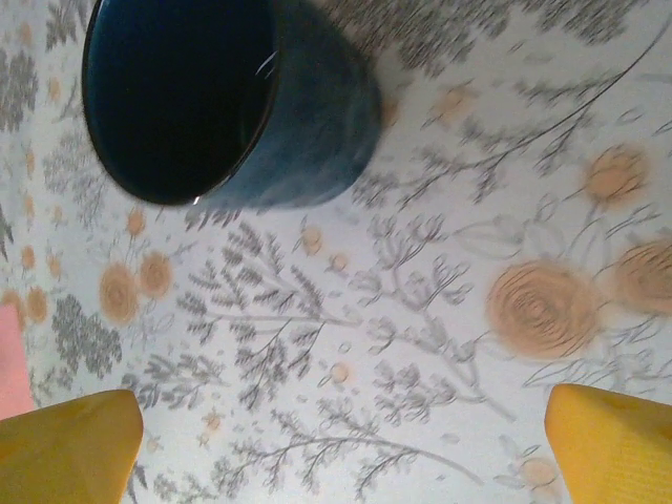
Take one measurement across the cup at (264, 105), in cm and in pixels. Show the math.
Physical span ~ 11.2 cm
Edges: (84, 105), (379, 105)
Apparent span = 379 - 84 = 295 px
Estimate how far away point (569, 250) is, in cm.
15.4
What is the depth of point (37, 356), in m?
0.335
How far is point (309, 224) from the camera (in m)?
0.206
